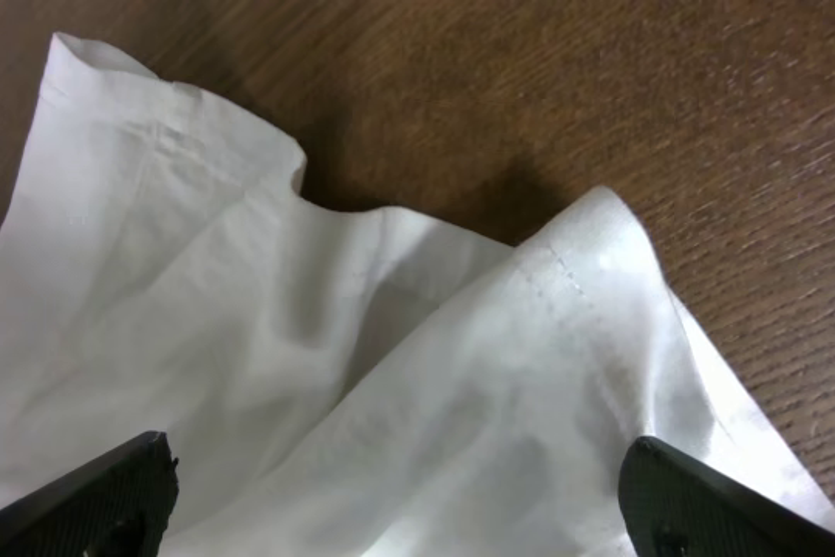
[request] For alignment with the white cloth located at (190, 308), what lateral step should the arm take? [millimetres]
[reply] left: 64 millimetres
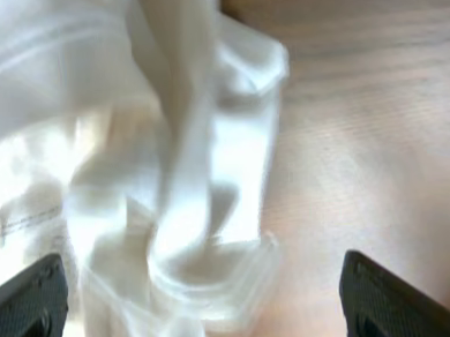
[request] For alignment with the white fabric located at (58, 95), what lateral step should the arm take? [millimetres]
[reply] left: 57 millimetres
